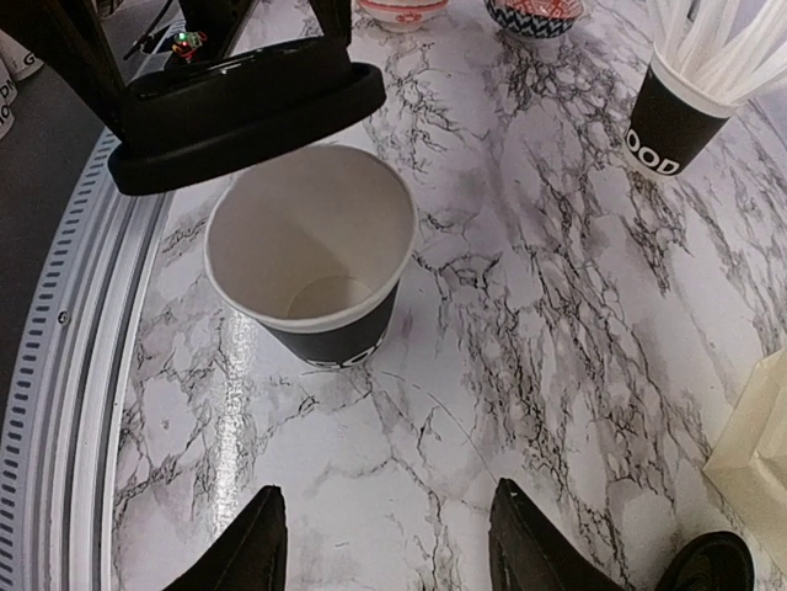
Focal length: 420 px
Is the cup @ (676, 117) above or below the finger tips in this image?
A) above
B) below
A

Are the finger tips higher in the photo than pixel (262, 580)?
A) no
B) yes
B

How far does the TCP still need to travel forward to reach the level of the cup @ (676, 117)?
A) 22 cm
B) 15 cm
A

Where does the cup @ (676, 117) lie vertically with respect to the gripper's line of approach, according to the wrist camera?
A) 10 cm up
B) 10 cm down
A

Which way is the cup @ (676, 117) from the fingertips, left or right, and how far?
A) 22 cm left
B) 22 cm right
B

